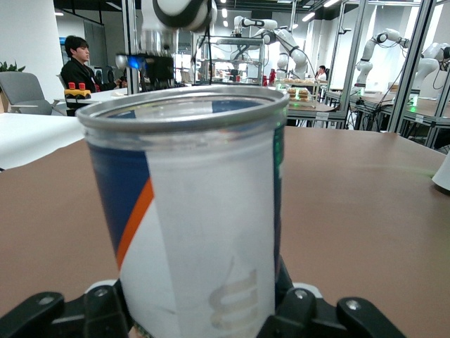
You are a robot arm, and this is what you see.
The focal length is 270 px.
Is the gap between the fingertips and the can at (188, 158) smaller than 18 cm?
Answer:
yes
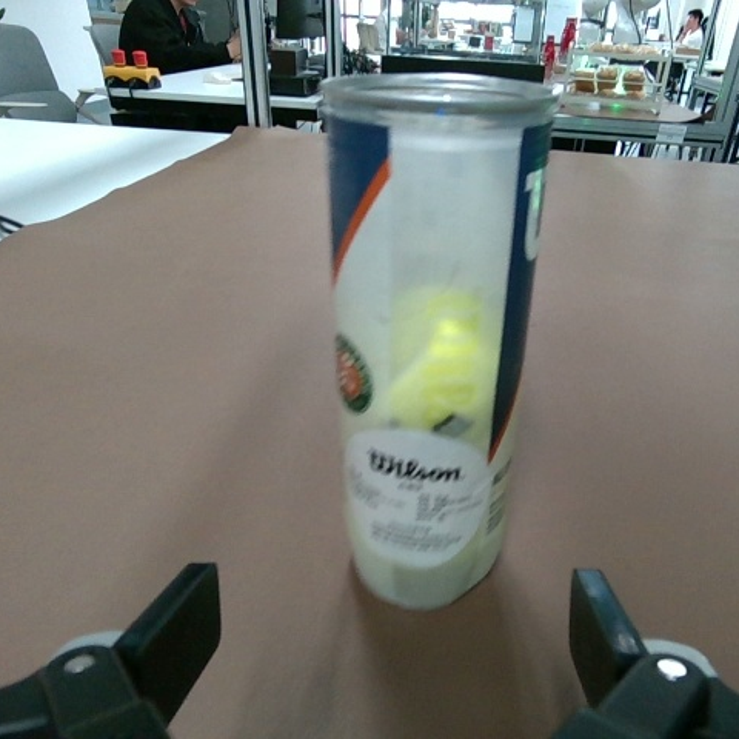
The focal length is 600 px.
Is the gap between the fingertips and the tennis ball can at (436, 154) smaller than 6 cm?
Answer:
no
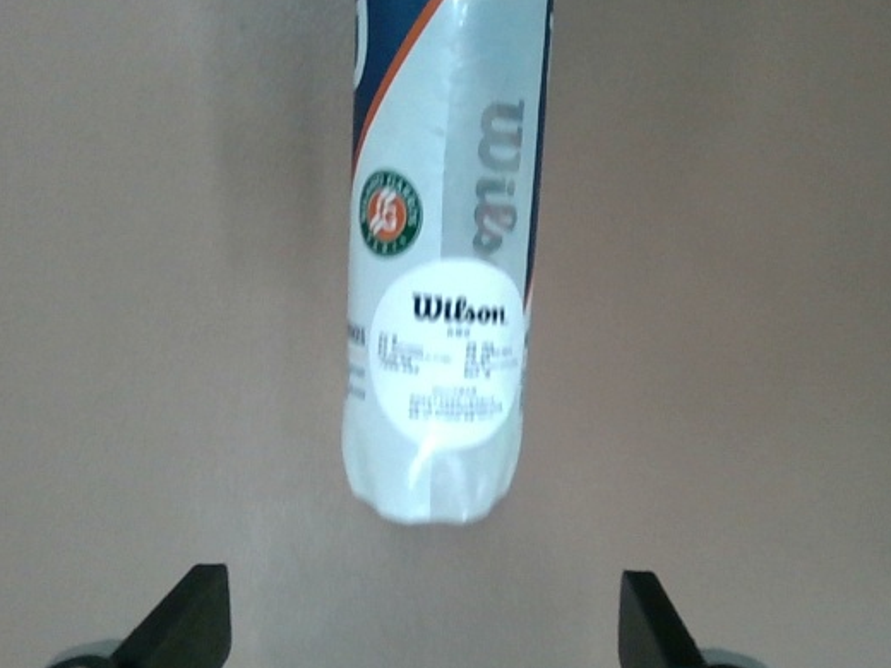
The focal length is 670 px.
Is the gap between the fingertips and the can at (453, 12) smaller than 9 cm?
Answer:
no
